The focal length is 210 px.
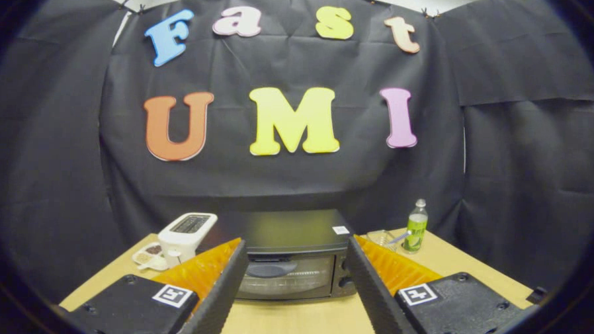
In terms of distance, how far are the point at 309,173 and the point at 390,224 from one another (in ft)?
1.52

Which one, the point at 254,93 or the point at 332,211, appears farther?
the point at 254,93

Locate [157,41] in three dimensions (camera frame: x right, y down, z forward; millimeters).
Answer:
(-695, -700, 685)

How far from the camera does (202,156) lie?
73.7 centimetres

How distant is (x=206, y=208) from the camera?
72.7 cm

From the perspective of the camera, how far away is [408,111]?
0.83 metres

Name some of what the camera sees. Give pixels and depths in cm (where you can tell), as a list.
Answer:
- square black-and-white marker (172, 295): 6.0 cm
- black block (133, 316)
- corrugated orange panel (200, 270): 9.6 cm

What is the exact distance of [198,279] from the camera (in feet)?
0.28

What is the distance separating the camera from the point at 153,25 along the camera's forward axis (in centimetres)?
66.2

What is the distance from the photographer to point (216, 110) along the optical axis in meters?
0.76

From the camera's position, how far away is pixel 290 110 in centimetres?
80.2

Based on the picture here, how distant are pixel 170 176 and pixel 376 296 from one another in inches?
32.19

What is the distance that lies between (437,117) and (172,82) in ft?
4.13

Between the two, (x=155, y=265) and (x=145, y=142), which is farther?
(x=145, y=142)

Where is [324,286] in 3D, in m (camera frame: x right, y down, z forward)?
(0.056, 0.283, 0.370)

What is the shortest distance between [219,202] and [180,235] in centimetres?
30.5

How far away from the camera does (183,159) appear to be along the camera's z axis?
72.2cm

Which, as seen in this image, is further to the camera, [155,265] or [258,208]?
[258,208]
